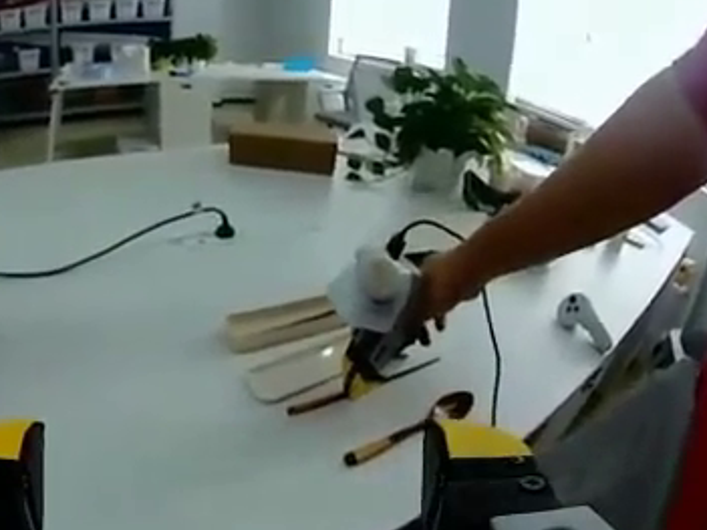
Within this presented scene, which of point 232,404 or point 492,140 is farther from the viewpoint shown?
point 492,140

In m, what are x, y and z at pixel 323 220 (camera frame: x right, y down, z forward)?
(-0.064, -0.094, 0.901)

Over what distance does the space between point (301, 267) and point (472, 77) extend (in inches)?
28.58

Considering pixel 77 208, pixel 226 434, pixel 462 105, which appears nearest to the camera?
pixel 226 434

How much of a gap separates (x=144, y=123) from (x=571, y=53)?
4.190 metres

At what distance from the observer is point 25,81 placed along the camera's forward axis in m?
3.924

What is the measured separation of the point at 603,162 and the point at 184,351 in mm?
507

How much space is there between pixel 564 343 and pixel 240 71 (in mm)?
3664

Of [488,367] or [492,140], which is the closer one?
[488,367]

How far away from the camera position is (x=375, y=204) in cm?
102.1

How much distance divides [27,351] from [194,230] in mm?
415

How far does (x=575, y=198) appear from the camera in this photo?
32.1 centimetres

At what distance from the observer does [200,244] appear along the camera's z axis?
2.419ft

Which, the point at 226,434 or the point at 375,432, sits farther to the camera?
the point at 375,432

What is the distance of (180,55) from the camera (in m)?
3.096

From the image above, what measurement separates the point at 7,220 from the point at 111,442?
63.8cm

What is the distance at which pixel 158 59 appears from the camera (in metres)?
3.051

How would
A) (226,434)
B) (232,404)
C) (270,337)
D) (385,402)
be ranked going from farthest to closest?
(270,337)
(385,402)
(232,404)
(226,434)

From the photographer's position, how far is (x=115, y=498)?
313mm

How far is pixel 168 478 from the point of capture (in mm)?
351

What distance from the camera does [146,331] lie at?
519mm

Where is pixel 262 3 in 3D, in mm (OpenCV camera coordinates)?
(-1132, -3771, 5216)

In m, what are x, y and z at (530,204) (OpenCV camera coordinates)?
(0.161, -0.049, 0.356)
